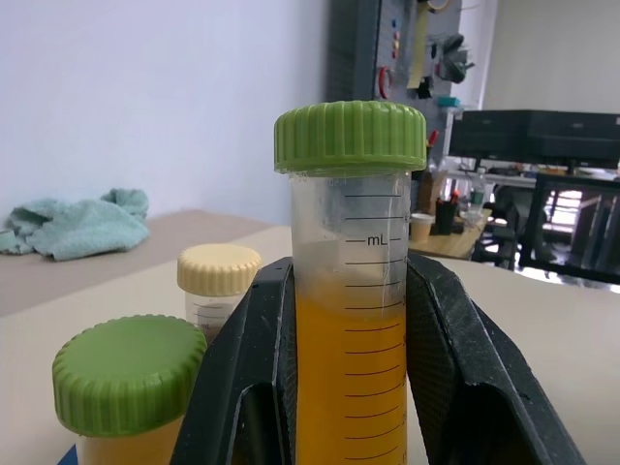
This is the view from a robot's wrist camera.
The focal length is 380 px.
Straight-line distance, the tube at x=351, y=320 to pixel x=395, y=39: 118.0 cm.
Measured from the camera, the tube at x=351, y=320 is 7.9 cm away.
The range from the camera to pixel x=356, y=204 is 7.7 cm.
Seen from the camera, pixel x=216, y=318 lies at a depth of 15.2 cm.
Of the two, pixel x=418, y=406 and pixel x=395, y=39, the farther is pixel x=395, y=39.
